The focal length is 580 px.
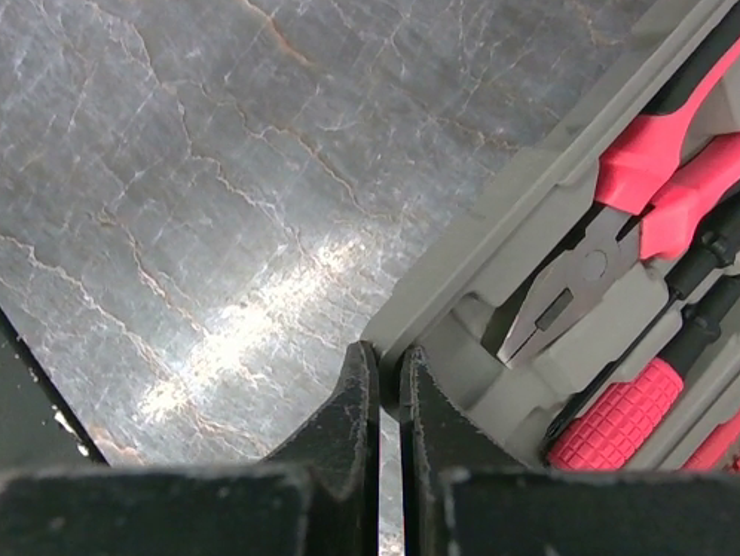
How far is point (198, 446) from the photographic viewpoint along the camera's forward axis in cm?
25.7

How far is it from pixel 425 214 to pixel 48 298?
0.178 m

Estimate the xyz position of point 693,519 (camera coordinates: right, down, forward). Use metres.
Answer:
(0.018, 0.014, 0.031)

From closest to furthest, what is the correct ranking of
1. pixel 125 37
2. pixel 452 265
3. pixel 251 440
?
1. pixel 452 265
2. pixel 251 440
3. pixel 125 37

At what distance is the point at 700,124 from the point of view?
0.169m

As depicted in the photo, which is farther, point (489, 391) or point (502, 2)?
point (502, 2)

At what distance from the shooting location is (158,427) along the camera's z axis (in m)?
0.261

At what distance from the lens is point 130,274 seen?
271 millimetres

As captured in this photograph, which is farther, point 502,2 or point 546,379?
point 502,2

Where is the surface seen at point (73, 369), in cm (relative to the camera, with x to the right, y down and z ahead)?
(-13.4, 4.2, 26.9)

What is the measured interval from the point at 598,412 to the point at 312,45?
0.664 feet

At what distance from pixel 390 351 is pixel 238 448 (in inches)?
5.70

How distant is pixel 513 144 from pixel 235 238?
5.16 inches

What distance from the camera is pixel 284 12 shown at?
27.7cm

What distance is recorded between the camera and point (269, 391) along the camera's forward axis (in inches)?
10.10

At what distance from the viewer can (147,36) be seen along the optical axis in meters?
0.285

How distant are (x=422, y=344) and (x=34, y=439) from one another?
0.688 feet

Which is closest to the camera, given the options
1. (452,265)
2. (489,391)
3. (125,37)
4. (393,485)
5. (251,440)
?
(393,485)

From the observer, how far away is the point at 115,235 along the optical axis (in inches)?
10.81

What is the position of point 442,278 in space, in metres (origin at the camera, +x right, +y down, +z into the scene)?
(0.017, 0.000, 0.139)

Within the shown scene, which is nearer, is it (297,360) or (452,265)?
(452,265)

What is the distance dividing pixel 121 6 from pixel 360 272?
17.6 cm

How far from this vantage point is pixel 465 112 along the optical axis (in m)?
0.260
